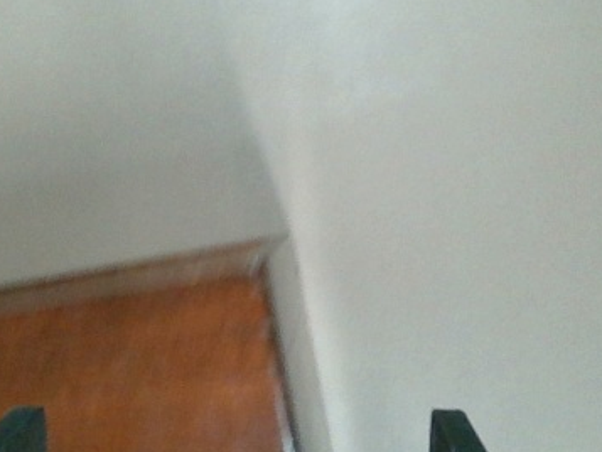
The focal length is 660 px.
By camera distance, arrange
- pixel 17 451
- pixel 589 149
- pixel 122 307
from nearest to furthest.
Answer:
pixel 17 451, pixel 122 307, pixel 589 149

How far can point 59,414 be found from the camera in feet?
0.834

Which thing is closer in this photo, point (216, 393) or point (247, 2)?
point (216, 393)

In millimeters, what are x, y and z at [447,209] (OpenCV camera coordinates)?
(102, -11, 459)

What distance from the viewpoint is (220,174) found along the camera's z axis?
463 mm

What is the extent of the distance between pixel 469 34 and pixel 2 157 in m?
0.347

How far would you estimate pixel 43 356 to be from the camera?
0.254m

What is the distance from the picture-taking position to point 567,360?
1.507 feet

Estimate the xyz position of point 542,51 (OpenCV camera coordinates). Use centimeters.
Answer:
(16.7, -12.1, 45.3)

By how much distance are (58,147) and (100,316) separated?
253 mm

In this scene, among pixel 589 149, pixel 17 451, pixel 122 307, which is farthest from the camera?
pixel 589 149

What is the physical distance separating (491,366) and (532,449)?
2.49 inches

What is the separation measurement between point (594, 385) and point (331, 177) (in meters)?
0.230

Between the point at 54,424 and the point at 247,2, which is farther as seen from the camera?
the point at 247,2

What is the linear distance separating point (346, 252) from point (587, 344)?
6.97 inches

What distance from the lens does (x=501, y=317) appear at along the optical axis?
1.508 ft

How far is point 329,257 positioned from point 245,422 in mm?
220

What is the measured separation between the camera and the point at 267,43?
459 millimetres

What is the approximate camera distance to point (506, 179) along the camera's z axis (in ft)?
1.498

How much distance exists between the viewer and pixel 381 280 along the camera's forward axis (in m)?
0.462

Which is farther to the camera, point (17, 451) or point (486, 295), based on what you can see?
point (486, 295)

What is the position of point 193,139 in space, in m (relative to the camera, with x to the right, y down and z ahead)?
(-0.077, -0.062, 0.463)

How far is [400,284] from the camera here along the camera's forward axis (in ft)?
1.513
